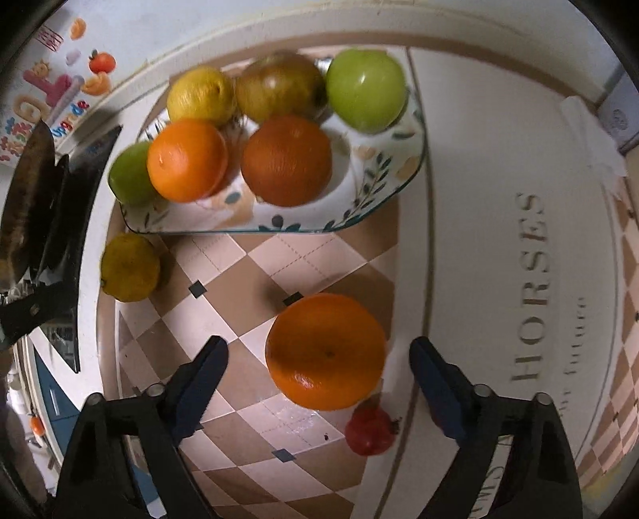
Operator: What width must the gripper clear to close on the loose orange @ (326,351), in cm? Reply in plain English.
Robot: A gripper closing on the loose orange @ (326,351) needs an opening of about 5.9 cm.
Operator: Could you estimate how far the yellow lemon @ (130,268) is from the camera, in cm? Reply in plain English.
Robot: The yellow lemon @ (130,268) is at a depth of 14.4 cm.
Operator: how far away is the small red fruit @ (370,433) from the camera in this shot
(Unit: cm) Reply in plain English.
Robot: The distance from the camera to the small red fruit @ (370,433) is 11.6 cm.
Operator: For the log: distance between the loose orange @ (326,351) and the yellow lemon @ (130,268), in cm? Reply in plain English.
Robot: Going straight from the loose orange @ (326,351) to the yellow lemon @ (130,268) covers 15.2 cm.
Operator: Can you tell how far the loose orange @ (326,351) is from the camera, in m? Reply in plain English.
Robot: The loose orange @ (326,351) is at a depth of 0.104 m.
